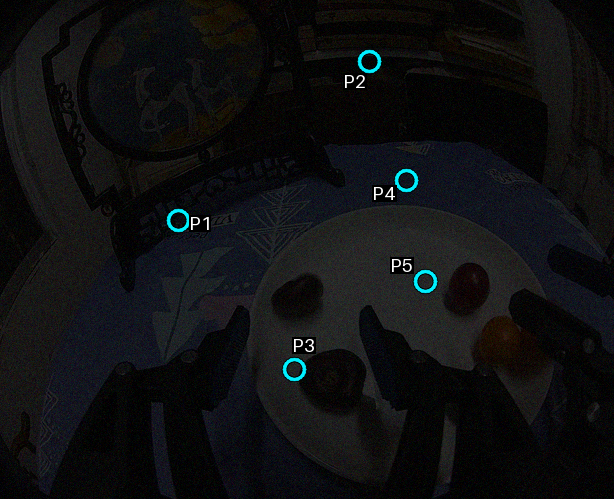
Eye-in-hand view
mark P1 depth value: 0.353 m
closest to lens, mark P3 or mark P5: mark P3
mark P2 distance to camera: 0.803 m
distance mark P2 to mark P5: 1.118 m
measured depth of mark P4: 0.356 m
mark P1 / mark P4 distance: 0.388 m
